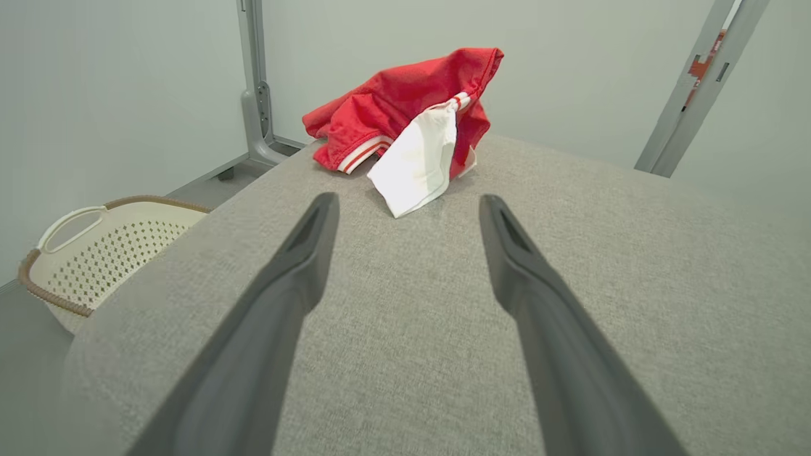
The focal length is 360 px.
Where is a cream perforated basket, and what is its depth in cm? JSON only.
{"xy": [74, 272], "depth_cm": 57.5}
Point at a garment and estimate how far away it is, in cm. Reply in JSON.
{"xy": [360, 122], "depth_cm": 40.0}
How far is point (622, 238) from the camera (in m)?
0.33
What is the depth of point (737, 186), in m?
0.71
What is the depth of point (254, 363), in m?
0.06
